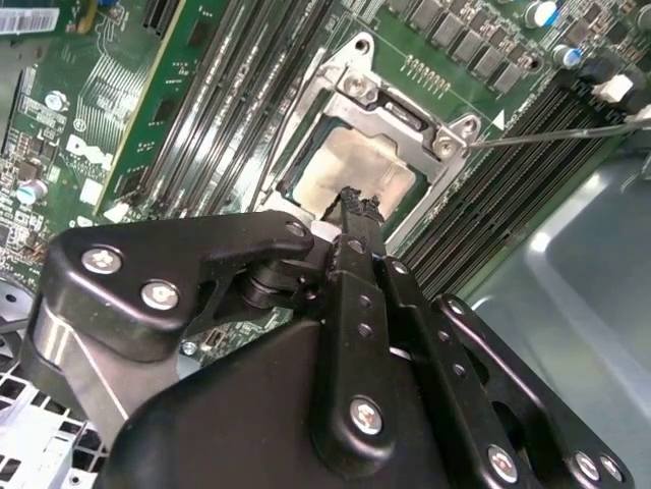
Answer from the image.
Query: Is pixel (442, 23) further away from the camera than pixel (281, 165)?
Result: No
